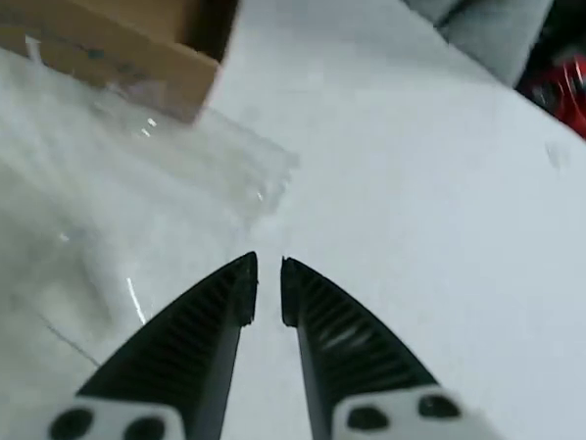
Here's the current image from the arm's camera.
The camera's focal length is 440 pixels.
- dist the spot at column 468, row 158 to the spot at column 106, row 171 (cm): 28.7
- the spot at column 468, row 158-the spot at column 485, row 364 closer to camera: spot at column 485, row 364
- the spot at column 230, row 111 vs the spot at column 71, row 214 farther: spot at column 230, row 111
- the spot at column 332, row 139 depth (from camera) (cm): 32.1
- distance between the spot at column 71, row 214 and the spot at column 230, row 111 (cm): 12.0
